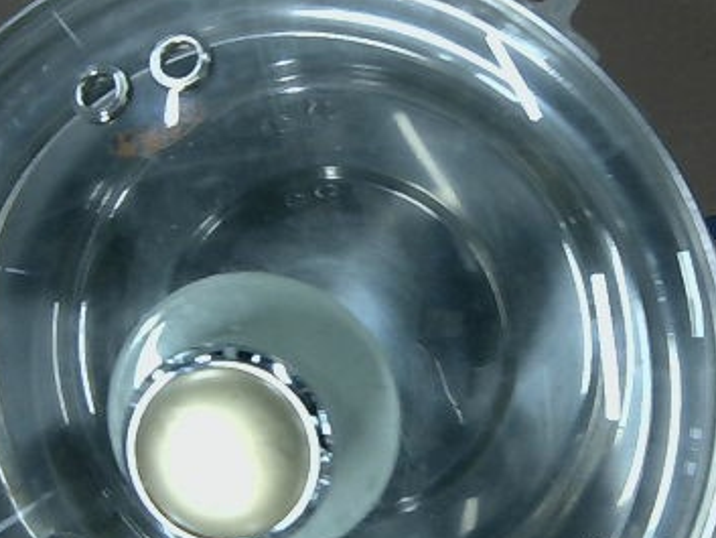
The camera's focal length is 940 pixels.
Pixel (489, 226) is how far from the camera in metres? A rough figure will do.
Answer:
0.32
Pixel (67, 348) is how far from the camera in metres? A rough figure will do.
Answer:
0.31
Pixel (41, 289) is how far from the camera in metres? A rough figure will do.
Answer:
0.30
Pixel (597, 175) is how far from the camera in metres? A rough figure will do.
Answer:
0.25
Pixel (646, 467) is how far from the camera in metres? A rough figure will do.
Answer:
0.26
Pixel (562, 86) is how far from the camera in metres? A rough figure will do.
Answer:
0.25
